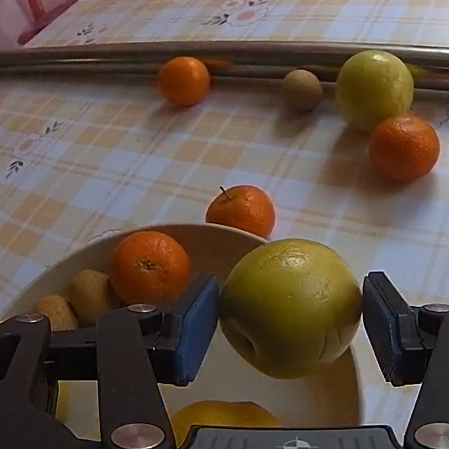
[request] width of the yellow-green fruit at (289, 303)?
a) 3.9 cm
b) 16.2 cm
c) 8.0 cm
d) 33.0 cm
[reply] a
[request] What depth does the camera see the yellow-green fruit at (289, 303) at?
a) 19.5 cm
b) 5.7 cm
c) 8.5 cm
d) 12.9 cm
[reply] d
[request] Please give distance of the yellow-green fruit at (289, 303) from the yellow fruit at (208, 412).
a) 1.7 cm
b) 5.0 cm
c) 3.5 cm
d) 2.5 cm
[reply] b
